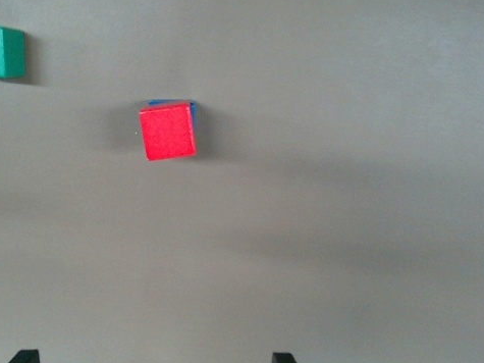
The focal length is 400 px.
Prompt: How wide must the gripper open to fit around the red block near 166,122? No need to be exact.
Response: 5 centimetres.

